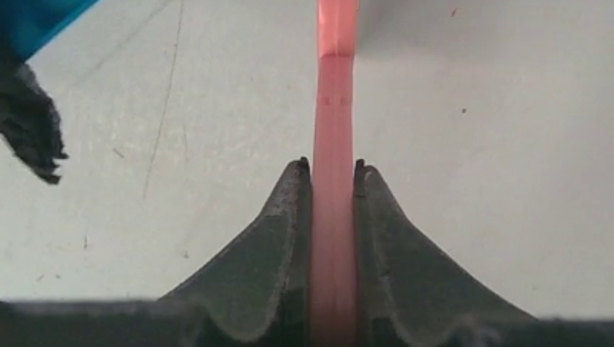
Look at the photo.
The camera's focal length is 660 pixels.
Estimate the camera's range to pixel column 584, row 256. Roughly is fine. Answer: 30 centimeters
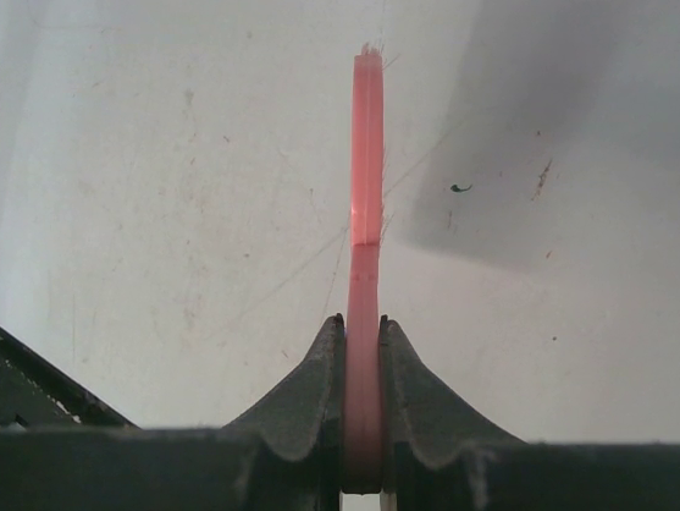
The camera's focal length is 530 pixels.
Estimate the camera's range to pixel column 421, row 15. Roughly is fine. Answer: 32 centimeters
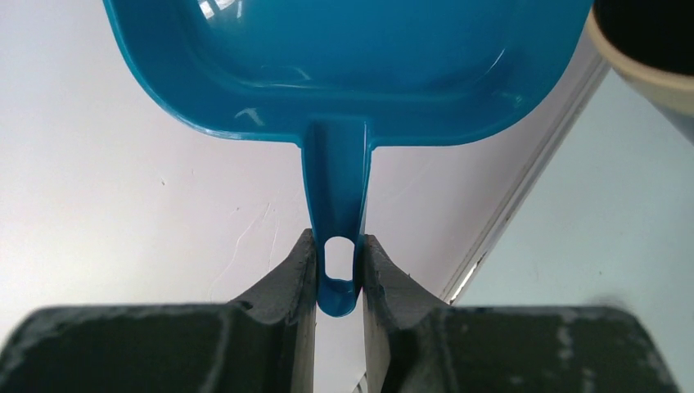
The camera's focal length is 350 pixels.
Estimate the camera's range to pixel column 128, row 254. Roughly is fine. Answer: 45 centimeters
